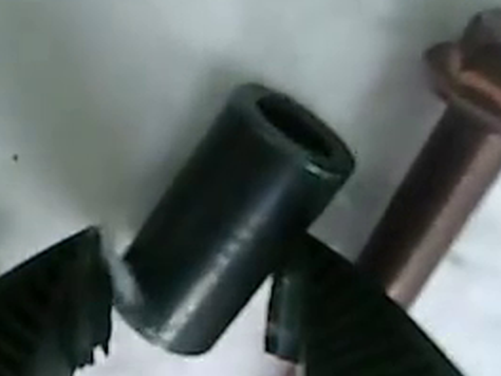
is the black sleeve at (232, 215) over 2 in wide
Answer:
nope
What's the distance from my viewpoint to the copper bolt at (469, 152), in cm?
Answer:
approx. 11.6 cm
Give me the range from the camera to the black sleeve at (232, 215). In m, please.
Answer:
approx. 0.120 m
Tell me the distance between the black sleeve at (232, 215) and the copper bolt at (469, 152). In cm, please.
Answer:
approx. 3.3 cm
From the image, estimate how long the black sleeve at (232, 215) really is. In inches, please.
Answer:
approx. 1.6 in
